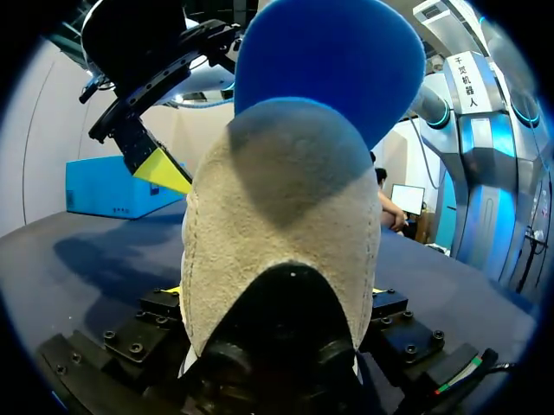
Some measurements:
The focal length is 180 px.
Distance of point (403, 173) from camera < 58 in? Nope
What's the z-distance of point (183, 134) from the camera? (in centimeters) ~224.1 cm
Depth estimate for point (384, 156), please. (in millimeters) ~2257 mm
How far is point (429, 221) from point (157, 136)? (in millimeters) ~4210 mm
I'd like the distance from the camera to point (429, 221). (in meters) ~2.055 m
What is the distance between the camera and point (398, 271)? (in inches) ~8.0 in
